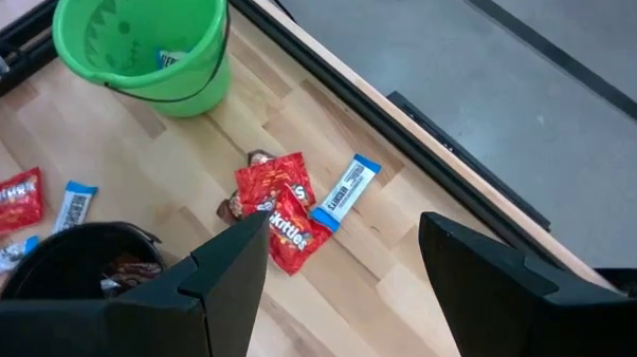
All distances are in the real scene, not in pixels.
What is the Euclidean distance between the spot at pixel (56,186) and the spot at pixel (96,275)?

0.145 meters

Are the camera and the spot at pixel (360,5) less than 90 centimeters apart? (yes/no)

No

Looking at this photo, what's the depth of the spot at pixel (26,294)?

0.296 meters

